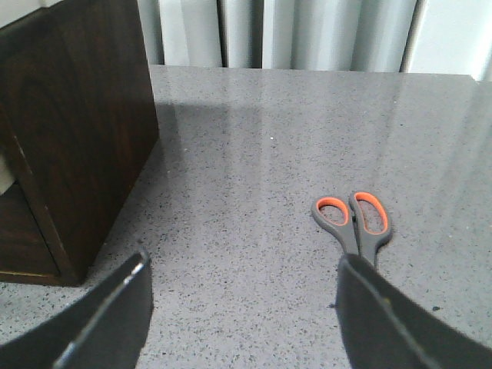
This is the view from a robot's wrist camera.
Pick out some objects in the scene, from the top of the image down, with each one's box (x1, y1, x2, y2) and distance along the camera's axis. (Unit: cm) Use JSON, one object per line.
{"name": "dark brown wooden cabinet", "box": [0, 0, 158, 285], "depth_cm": 30.1}
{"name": "gray and orange scissors", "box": [311, 191, 392, 266], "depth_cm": 36.1}

